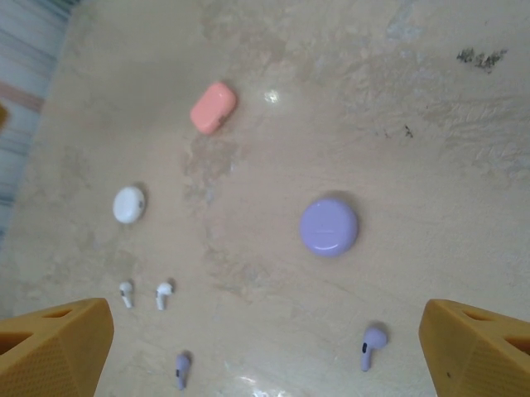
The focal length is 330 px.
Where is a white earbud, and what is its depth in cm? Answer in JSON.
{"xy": [164, 289], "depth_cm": 36.4}
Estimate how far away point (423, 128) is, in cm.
26.2
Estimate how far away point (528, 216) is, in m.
0.214
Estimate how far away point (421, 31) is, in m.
0.281
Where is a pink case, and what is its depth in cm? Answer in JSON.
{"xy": [216, 103], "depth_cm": 37.2}
